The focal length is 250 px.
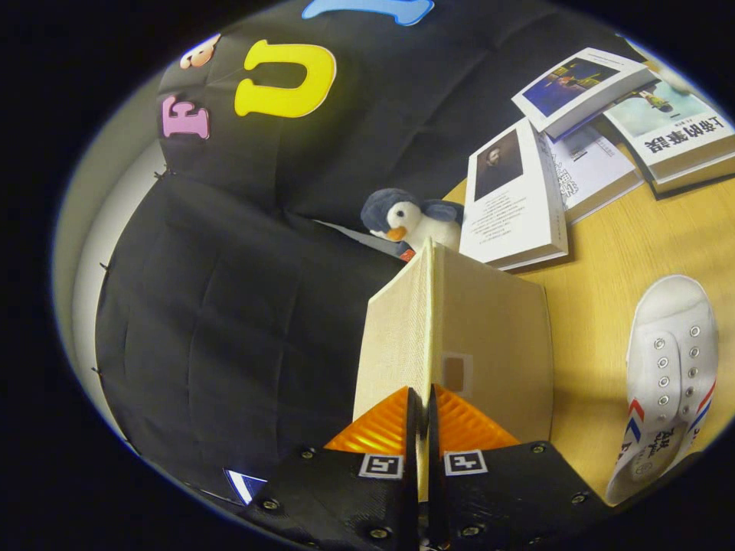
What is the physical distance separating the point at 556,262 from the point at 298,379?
869 millimetres

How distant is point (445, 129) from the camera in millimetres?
517

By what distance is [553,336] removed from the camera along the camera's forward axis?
8.79 inches

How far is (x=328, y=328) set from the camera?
914mm

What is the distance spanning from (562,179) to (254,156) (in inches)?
35.61

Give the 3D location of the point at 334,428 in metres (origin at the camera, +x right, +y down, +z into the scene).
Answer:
(-0.160, 0.645, 0.777)

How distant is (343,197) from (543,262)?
0.757 meters

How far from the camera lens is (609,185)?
158 mm

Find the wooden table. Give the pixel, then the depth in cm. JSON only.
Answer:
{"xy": [610, 259], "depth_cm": 17.1}

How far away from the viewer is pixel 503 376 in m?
0.167

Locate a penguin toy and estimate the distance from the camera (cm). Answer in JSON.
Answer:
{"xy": [409, 218], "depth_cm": 39.8}

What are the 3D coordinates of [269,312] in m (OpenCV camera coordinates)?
(-0.365, 0.148, 0.865)

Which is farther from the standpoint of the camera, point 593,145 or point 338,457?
point 593,145

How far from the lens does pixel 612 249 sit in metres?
0.170

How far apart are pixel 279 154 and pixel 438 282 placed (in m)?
0.807

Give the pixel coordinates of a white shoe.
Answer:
(667,383)

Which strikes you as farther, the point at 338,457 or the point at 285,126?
the point at 285,126

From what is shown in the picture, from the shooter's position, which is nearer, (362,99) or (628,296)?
(628,296)

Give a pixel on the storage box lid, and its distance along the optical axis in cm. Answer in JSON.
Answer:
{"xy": [449, 337], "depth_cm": 16.0}

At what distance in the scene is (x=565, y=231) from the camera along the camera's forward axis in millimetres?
203

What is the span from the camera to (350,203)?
0.913 m
